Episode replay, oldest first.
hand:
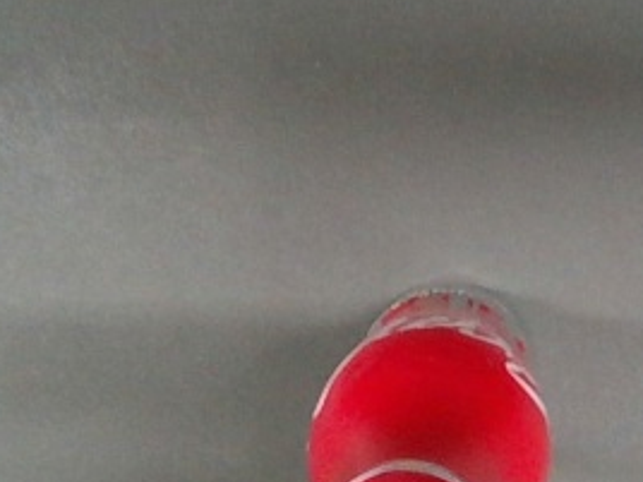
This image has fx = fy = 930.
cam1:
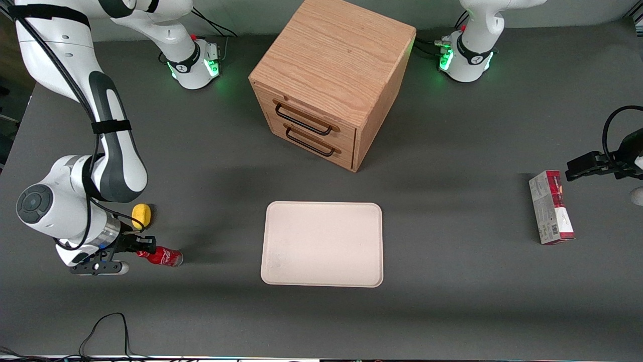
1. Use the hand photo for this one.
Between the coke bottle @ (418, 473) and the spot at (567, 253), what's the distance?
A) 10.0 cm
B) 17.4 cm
B
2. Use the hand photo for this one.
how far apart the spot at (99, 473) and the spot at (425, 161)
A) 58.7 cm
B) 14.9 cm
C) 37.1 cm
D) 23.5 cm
B
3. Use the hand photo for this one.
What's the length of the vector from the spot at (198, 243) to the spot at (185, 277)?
1.2 cm.
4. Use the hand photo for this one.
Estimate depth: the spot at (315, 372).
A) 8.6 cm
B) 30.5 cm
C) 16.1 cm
B
